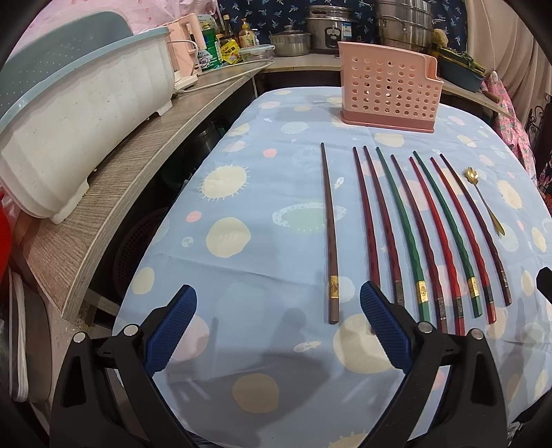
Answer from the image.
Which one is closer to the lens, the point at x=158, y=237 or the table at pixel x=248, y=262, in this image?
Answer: The table at pixel x=248, y=262.
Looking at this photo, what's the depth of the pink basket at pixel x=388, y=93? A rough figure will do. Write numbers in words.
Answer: Twenty-six centimetres.
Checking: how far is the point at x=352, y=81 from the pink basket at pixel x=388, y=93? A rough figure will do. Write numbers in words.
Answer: Six centimetres.
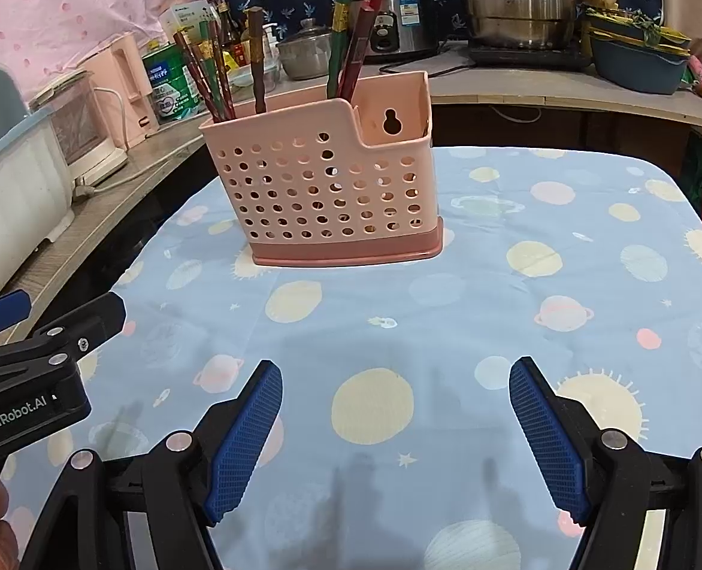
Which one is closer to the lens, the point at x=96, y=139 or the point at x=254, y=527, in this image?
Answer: The point at x=254, y=527.
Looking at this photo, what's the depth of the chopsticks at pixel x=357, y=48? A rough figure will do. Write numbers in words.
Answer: Twenty centimetres.
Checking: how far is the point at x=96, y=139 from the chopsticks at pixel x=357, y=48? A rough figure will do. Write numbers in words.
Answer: Seventy-one centimetres.
